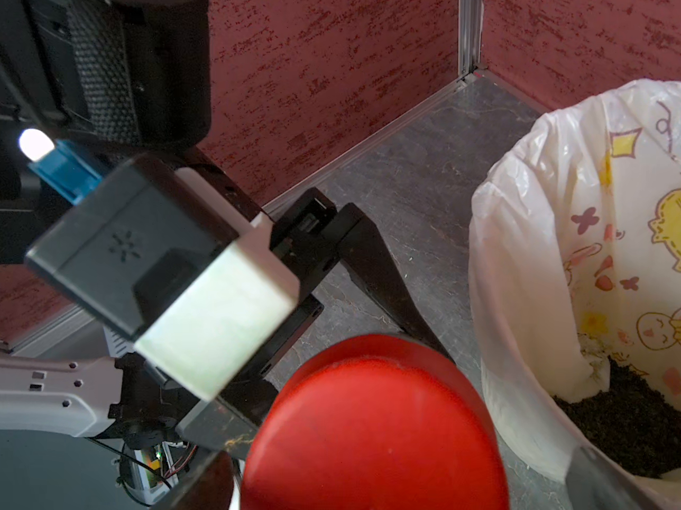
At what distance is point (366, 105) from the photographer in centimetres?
72.8

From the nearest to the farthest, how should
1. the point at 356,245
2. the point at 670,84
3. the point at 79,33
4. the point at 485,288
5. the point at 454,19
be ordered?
1. the point at 79,33
2. the point at 356,245
3. the point at 485,288
4. the point at 670,84
5. the point at 454,19

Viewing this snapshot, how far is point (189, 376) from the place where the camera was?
0.09m

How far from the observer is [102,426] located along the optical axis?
385 millimetres

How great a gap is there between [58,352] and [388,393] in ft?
2.46

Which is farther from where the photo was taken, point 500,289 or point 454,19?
point 454,19

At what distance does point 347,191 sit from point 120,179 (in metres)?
0.59

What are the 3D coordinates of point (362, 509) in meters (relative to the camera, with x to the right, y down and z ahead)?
(0.005, 0.055, 0.081)

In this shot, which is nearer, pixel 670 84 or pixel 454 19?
pixel 670 84

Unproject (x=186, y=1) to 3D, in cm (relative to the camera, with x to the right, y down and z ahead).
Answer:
(-5.1, -8.0, 13.5)

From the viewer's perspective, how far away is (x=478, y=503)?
76 millimetres

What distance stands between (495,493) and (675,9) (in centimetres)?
59.7

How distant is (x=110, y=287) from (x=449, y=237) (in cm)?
52.5

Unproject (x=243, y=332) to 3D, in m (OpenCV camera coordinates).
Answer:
(-0.022, 0.017, 0.087)

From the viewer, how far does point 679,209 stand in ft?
0.77

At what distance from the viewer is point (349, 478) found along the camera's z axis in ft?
0.27

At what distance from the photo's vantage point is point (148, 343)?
3.35 inches

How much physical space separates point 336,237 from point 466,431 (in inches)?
4.06

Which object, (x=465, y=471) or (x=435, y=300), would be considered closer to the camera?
(x=465, y=471)

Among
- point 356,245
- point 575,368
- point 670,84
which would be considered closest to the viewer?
point 356,245

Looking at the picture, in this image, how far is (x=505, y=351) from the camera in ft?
0.58

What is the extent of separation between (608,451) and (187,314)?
40.2 cm

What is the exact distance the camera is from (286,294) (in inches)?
3.45
